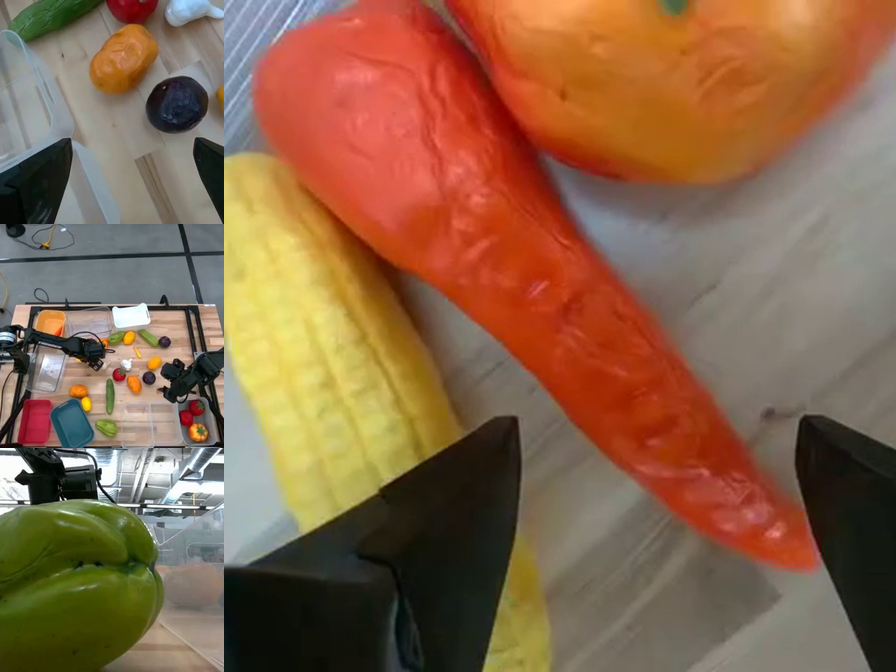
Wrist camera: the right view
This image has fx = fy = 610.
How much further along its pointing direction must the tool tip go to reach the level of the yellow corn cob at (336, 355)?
0.6 cm
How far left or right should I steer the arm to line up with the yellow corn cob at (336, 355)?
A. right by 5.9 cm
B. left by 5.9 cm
B.
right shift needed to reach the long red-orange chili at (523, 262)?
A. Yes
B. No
B.
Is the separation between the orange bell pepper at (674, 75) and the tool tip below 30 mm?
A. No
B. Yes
A.
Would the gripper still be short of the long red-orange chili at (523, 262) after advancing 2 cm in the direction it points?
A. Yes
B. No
B.
